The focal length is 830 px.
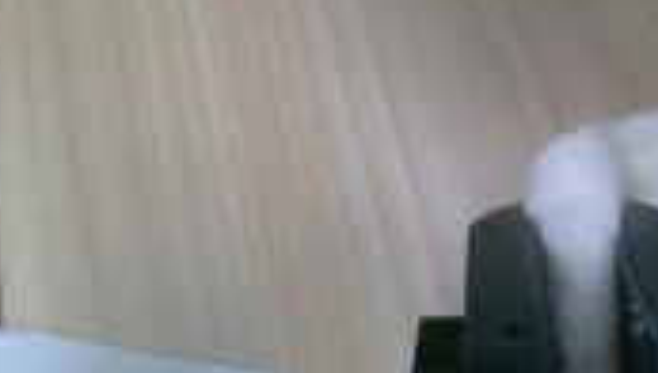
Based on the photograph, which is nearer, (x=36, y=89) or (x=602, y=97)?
(x=602, y=97)

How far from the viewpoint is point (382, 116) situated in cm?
13.1

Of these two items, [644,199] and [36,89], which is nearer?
[644,199]

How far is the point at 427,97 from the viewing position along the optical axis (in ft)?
0.430

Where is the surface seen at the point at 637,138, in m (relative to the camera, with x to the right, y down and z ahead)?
(0.046, -0.007, 0.119)

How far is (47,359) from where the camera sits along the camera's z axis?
123 millimetres

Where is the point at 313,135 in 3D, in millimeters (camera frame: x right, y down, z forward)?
(-2, -8, 133)

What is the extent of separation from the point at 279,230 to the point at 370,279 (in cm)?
1.6

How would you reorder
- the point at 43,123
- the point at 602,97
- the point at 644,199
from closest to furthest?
1. the point at 644,199
2. the point at 602,97
3. the point at 43,123

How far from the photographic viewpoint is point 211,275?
127mm

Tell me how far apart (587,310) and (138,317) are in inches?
2.66

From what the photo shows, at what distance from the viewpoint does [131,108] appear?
0.470 feet

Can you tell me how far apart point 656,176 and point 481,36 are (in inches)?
1.57

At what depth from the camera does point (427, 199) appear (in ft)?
0.405

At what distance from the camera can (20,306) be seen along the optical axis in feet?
0.434

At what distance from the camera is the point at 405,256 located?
0.395 ft

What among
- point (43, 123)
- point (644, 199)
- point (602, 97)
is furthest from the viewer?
point (43, 123)

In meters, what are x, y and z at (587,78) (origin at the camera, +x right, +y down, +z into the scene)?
(0.041, -0.017, 0.126)

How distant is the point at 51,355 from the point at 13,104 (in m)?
0.047

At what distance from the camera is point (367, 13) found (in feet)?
0.462

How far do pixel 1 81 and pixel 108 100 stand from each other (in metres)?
0.020

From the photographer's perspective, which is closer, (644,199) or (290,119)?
(644,199)

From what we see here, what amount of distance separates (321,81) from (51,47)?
48 millimetres
